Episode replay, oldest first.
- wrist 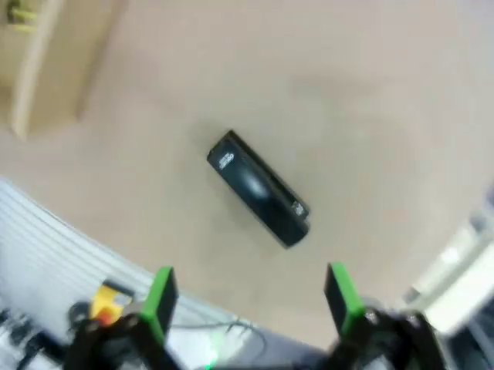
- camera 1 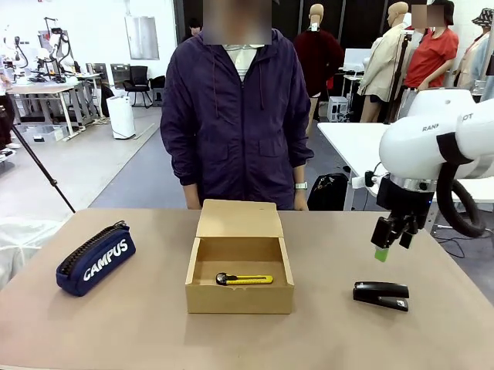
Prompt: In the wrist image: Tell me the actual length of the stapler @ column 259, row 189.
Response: Looks like 12 centimeters.

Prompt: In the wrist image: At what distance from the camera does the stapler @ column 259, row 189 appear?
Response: Somewhere near 24 centimeters.

